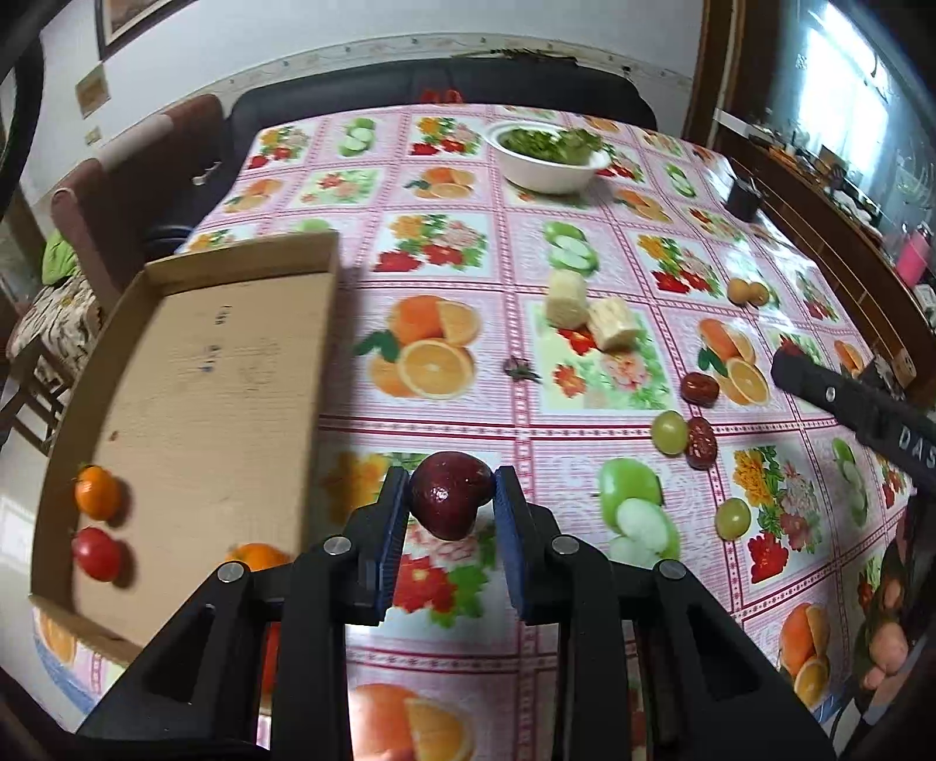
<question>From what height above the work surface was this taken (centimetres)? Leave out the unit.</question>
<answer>17.5</answer>
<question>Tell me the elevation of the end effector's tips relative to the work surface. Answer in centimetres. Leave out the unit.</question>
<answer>4.8</answer>
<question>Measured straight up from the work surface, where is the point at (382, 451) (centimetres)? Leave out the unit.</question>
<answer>0.0</answer>
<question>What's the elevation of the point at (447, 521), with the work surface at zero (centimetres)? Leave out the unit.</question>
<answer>6.3</answer>
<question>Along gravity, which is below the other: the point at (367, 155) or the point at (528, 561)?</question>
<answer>point at (367, 155)</answer>
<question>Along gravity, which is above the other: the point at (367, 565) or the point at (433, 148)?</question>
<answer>point at (367, 565)</answer>
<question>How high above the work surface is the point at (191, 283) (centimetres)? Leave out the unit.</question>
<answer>1.6</answer>
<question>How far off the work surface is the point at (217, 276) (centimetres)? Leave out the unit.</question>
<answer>1.7</answer>
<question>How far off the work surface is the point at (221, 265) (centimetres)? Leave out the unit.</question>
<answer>2.6</answer>
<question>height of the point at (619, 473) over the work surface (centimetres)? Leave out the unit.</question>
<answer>0.0</answer>
